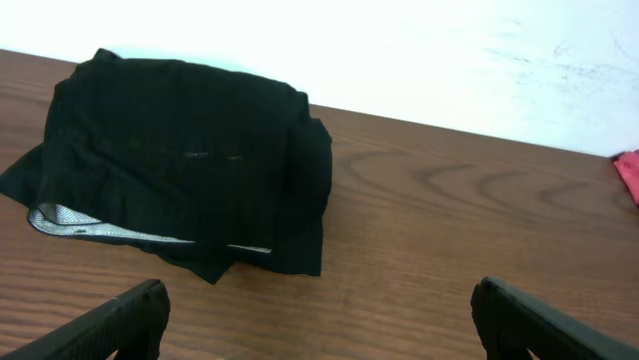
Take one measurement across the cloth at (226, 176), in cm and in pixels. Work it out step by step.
Real size ≈ 28.7 cm
Edge pixels: (43, 142), (327, 196)
Size in pixels = √((327 - 43)² + (196 - 142)²) = 289 px
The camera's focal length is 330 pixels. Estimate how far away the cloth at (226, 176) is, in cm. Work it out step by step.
Depth = focal length · real size / size in pixels = 330 · 28.7 / 289 = 32.8 cm
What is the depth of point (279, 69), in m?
0.44
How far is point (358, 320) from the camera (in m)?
0.34
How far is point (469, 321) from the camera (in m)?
0.36
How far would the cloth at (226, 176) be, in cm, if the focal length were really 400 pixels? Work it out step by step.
Depth = focal length · real size / size in pixels = 400 · 28.7 / 289 = 39.7 cm
